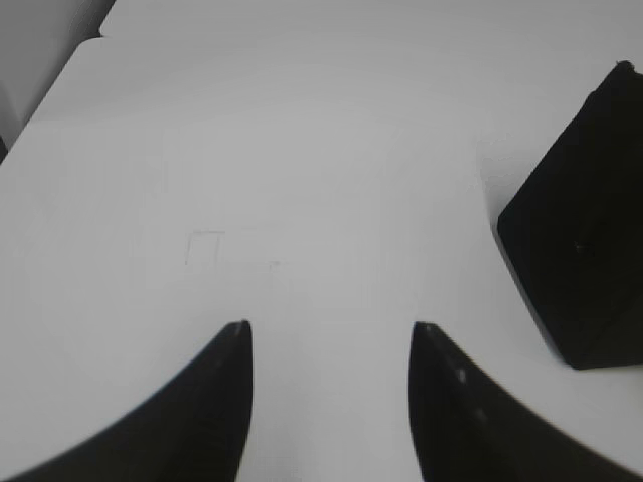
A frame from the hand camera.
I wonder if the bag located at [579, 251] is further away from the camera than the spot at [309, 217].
nope

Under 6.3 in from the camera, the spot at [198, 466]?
yep

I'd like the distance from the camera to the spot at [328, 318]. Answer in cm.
35.2 cm

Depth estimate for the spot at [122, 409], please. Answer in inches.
12.0 in

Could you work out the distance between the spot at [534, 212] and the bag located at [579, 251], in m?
0.053 m

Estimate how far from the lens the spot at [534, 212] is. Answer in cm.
35.7 cm

